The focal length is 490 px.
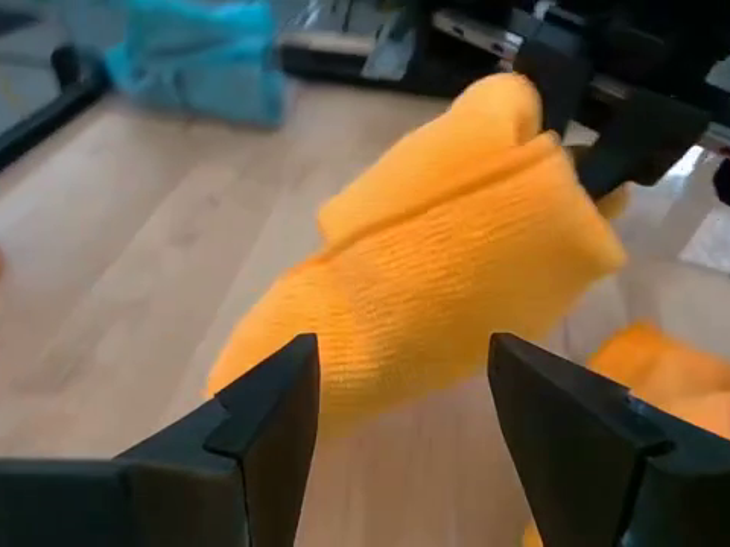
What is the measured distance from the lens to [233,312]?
33.7 cm

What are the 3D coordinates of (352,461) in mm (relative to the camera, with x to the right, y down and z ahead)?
(-7, 101, 264)

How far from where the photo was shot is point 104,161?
46.4cm

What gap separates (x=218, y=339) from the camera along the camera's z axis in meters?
0.318

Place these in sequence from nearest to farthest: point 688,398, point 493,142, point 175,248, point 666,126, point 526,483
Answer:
point 526,483, point 493,142, point 666,126, point 688,398, point 175,248

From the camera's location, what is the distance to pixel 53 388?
28.4 centimetres

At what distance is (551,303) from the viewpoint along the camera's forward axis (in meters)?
0.142

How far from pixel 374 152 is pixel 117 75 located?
0.292 meters

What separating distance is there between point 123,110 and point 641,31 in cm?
52.6

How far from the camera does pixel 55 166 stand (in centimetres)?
45.4

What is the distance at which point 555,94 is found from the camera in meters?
0.187

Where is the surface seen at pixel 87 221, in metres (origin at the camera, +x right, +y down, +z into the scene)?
(-0.227, -0.043, 0.398)

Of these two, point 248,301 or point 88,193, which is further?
point 88,193

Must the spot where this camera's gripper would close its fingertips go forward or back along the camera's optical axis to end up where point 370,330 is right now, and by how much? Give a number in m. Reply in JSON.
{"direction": "forward", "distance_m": 0.026}

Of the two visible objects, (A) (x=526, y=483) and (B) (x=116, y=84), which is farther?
(B) (x=116, y=84)

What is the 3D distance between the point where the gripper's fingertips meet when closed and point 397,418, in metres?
0.186

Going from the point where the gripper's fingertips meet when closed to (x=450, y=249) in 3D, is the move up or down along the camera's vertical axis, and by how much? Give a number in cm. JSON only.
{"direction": "up", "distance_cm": 2.6}

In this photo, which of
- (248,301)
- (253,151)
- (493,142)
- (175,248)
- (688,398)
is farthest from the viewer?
(253,151)

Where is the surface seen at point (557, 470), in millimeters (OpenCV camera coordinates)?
(30, 31, 77)

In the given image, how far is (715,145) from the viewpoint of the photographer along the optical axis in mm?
187

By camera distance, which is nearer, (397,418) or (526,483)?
(526,483)

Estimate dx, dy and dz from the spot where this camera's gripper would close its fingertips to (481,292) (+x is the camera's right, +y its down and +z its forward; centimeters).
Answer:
(2.3, -1.5, 2.5)

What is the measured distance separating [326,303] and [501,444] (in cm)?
18.6

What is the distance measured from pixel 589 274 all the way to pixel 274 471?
104mm

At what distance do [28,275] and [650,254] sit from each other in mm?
481

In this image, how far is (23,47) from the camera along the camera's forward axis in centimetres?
282.6

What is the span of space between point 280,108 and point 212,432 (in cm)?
50.4
